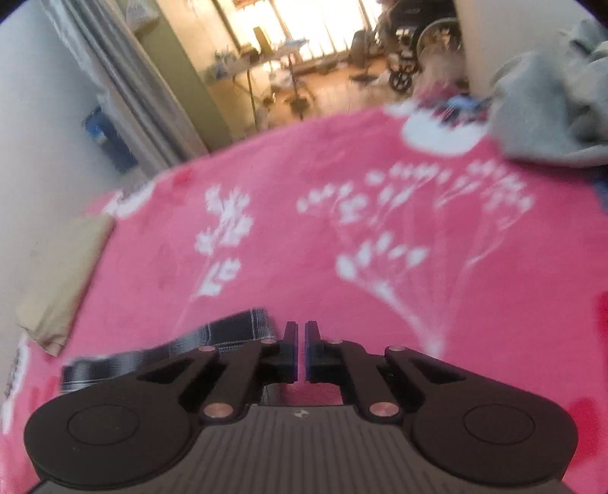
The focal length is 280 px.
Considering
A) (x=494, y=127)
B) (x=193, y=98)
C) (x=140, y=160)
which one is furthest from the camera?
(x=193, y=98)

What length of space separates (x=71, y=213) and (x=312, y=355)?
145.0 cm

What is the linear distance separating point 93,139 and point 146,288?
1365 millimetres

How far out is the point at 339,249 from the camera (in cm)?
20.9

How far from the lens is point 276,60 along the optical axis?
1.32 m

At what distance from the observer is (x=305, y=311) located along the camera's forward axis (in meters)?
0.19

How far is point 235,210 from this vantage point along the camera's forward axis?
0.30 meters

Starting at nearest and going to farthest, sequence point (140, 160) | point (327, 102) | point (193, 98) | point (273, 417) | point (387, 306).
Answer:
point (273, 417)
point (387, 306)
point (140, 160)
point (193, 98)
point (327, 102)

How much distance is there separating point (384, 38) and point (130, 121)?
139.7 centimetres

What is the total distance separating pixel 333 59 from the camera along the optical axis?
2.12 m

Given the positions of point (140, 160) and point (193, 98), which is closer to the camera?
point (140, 160)

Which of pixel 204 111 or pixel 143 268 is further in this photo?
pixel 204 111

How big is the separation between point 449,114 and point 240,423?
335mm

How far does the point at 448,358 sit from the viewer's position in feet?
0.45

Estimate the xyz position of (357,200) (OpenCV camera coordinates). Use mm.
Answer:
(46, -52, 232)

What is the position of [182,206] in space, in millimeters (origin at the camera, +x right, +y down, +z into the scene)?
(-165, -77, 366)

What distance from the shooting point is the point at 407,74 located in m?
1.33

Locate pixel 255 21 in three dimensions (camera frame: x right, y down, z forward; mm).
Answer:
(-432, -2209, 1900)

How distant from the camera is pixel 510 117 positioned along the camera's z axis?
18.2 cm

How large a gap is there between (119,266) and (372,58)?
5.887 feet

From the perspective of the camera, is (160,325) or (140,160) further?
(140,160)

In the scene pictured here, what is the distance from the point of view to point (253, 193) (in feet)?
0.99

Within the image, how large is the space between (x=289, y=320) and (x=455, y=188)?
0.16 meters
